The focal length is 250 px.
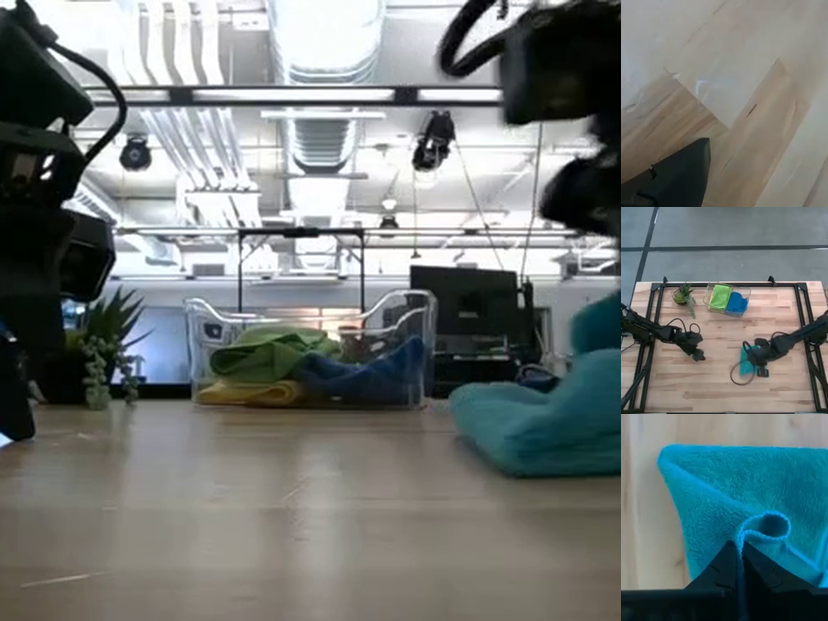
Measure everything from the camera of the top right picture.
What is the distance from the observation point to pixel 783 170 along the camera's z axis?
0.144 metres

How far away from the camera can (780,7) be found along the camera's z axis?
12.7cm

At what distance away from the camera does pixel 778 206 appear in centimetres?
14.5

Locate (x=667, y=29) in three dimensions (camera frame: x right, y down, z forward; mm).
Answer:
(-21, -28, 94)

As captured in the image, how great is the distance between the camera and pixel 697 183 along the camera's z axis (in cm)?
8.9

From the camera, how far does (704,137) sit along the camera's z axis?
0.359 ft

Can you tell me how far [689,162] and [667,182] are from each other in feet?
0.049

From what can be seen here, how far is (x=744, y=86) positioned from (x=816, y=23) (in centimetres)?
6.8

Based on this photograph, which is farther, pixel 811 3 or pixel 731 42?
pixel 811 3

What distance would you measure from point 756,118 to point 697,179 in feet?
0.164

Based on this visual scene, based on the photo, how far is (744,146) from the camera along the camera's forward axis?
0.124 meters

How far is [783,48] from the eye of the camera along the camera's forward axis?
132 millimetres

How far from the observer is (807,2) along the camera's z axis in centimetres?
13.9

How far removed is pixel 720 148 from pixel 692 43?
4.9cm

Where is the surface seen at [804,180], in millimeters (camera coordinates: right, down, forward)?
(54, 52, 159)

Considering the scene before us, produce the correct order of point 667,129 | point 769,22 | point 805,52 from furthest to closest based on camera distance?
point 805,52 > point 769,22 > point 667,129

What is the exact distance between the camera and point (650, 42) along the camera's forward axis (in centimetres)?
9.1

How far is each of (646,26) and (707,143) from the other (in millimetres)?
50

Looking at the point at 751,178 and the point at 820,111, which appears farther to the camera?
the point at 820,111

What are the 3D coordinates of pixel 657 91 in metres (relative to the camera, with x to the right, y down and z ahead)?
(-0.025, -0.005, 0.095)

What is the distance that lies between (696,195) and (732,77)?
0.054 metres

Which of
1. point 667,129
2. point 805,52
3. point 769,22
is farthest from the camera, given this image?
point 805,52
